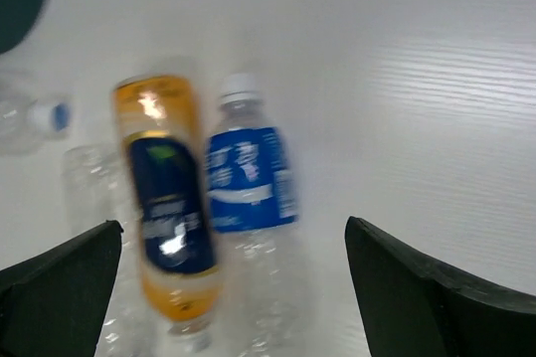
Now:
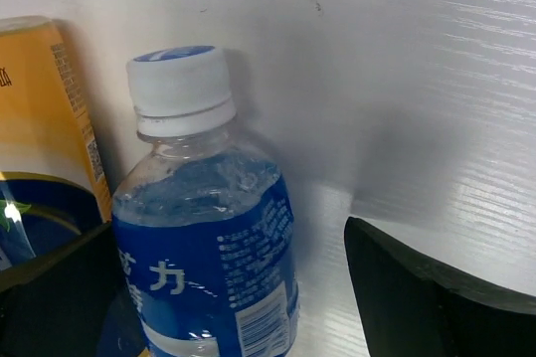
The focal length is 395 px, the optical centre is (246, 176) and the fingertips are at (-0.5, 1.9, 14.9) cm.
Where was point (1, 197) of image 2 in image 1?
[161, 147]
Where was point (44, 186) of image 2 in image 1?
[179, 147]
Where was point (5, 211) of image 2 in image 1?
[161, 155]
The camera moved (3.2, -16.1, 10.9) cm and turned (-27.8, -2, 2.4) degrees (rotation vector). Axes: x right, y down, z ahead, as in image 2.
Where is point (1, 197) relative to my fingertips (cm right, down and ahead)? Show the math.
Match in image 1: (161, 147)
Lens distortion: small
With the camera's turn undone = (161, 147) rotated by (27.8, 2, -2.4) degrees = (156, -65)
Disparity in y = -65 - 197 = -262 px
Pixels from centre = -65 - 176 = -241 px
Depth = (focal length × move down - pixels from centre × move ahead) / disparity = (395 × (-16.1) - (-241) × 10.9) / (-262) = (-6359.5 - (-2626.9)) / (-262) = -3732.6 / (-262) = 14.2 cm
Right of the camera = (x - centre x) × depth / focal length = (1 - 246) × 14.2 / 395 = -8.8 cm
Down from the camera = (y - centre y) × depth / focal length = (197 - 176) × 14.2 / 395 = 0.8 cm
Offset = (right, down, depth) - fingertips = (-8.8, 0.8, 14.2) - (-0.5, 1.9, 14.9) = (-8.3, -1.1, -0.7) cm
Between the fingers? no
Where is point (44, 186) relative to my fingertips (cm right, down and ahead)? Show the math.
Match in image 1: (179, 147)
Lens distortion: small
With the camera's turn undone = (179, 147) rotated by (27.8, 2, -2.4) degrees = (177, -67)
Disparity in y = -67 - 186 = -253 px
Pixels from centre = -67 - 176 = -243 px
Depth = (focal length × move down - pixels from centre × move ahead) / disparity = (395 × (-16.1) - (-243) × 10.9) / (-253) = (-6359.5 - (-2648.7)) / (-253) = -3710.8 / (-253) = 14.7 cm
Right of the camera = (x - centre x) × depth / focal length = (44 - 246) × 14.7 / 395 = -7.5 cm
Down from the camera = (y - centre y) × depth / focal length = (186 - 176) × 14.7 / 395 = 0.4 cm
Offset = (right, down, depth) - fingertips = (-7.5, 0.4, 14.7) - (-0.5, 1.9, 14.9) = (-7.0, -1.5, -0.2) cm
Between the fingers? no
